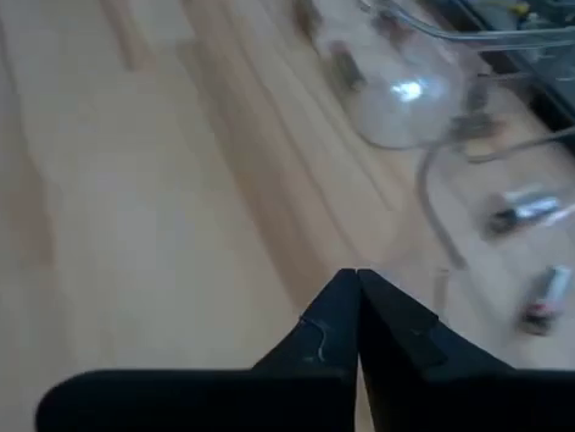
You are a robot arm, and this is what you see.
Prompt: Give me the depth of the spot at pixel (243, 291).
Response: 22.8 cm

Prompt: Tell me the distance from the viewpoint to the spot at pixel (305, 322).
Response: 7.3 cm

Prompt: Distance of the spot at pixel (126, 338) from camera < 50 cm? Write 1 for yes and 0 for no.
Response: 1

